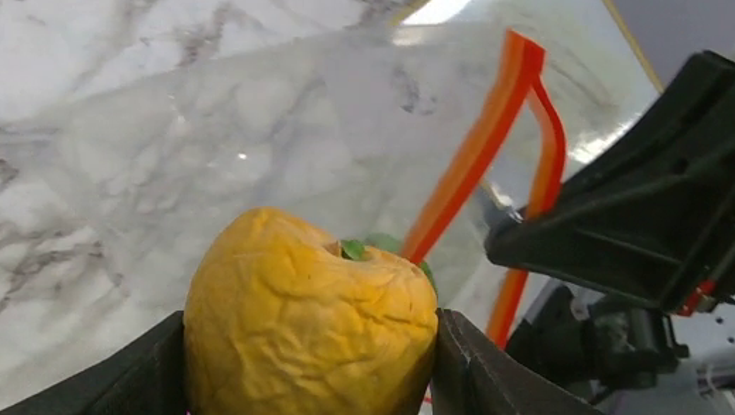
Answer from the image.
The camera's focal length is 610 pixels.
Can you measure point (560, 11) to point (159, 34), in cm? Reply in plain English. They're about 40.0 centimeters apart.
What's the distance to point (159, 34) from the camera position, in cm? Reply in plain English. Around 49.2 centimeters.
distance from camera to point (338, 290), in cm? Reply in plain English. Around 11.6 centimeters.
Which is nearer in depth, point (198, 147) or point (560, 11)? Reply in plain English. Point (198, 147) is closest.
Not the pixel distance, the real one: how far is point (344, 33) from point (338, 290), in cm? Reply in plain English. Close to 55.6 centimeters.
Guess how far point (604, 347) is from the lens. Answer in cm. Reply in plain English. I'd say 56.8 centimeters.
